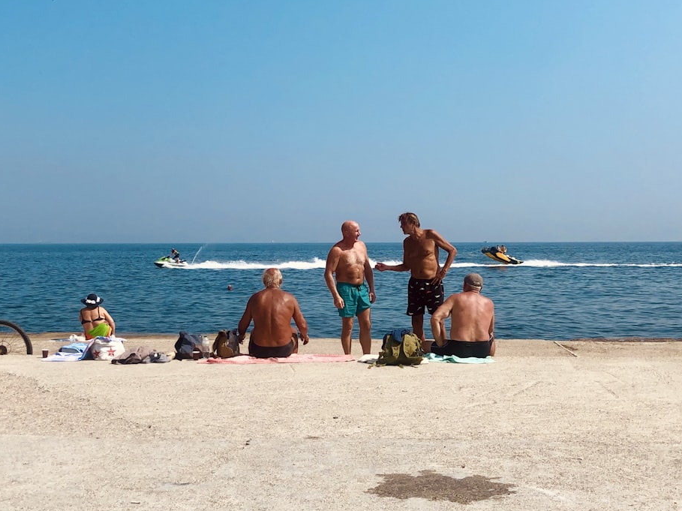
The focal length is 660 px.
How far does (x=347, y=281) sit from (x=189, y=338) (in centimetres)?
206

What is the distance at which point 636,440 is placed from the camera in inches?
170

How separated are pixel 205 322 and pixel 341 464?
1573 cm

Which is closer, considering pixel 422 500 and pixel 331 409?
pixel 422 500

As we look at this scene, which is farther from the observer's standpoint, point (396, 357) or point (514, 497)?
point (396, 357)

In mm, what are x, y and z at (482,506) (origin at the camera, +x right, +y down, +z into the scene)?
(687, 1221, 3196)

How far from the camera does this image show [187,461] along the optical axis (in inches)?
155

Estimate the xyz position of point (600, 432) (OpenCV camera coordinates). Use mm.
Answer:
(1790, 1222, 4516)

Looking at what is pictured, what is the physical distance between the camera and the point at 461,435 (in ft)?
14.6

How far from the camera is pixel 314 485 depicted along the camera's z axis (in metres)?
3.51

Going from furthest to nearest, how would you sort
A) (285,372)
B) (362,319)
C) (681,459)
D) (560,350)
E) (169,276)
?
(169,276) > (560,350) > (362,319) > (285,372) > (681,459)

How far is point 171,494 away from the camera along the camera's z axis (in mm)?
3379

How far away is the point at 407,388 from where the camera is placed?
19.2ft

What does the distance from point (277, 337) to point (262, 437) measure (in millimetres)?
2858

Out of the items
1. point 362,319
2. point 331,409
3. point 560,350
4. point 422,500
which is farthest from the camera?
point 560,350

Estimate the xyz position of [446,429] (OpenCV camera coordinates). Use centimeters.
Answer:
(74, 122, 461)

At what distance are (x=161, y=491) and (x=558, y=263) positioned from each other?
224 feet

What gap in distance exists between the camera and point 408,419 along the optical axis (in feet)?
16.1

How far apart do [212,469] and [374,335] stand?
1242 centimetres

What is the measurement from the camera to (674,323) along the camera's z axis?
1756cm

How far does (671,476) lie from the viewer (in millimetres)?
3631

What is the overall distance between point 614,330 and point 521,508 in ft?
47.5

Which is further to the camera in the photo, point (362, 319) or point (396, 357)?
point (362, 319)
